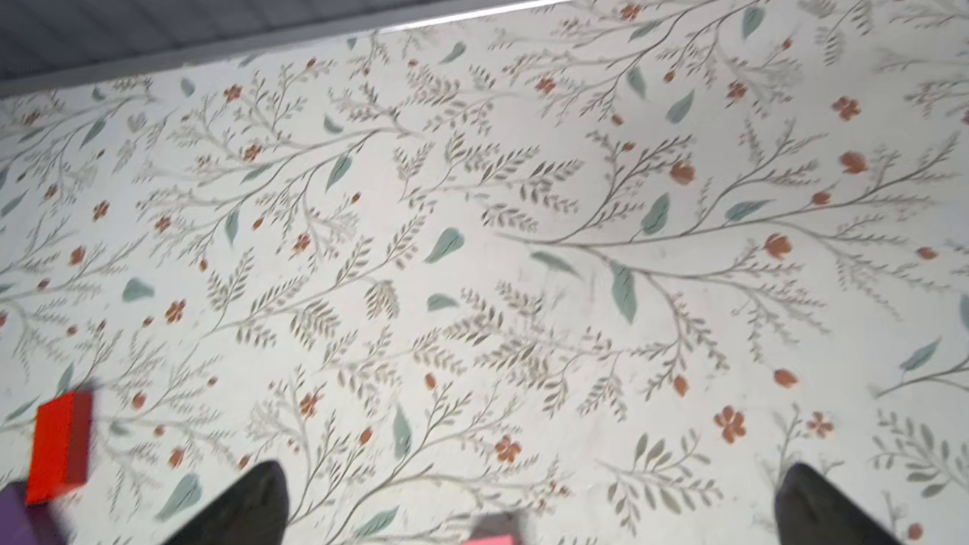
The estimated width of the red block at pixel (65, 417) is 3.6cm.
Relative to the camera, the red block at pixel (65, 417) sits at a depth of 34.3cm.
Seen from the camera, the purple block at pixel (21, 531) lies at a depth of 31.6cm.
The purple block at pixel (21, 531) and the red block at pixel (65, 417) are 6.4cm apart.
